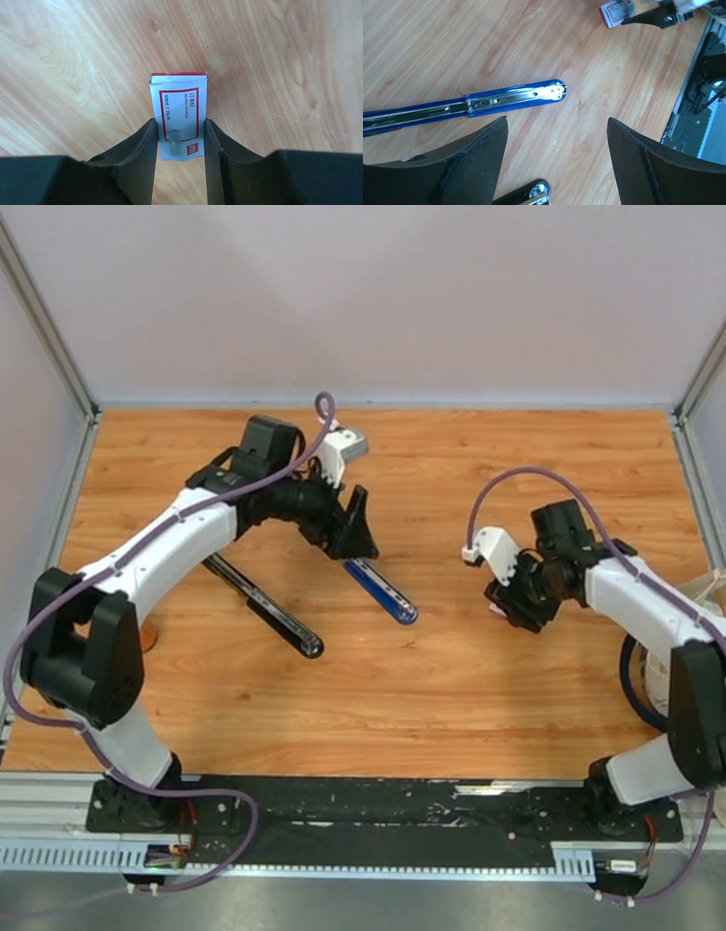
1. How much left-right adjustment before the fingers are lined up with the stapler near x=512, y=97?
Left by 2.5 inches.
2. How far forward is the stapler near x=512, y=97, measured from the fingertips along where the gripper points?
3.5 inches.
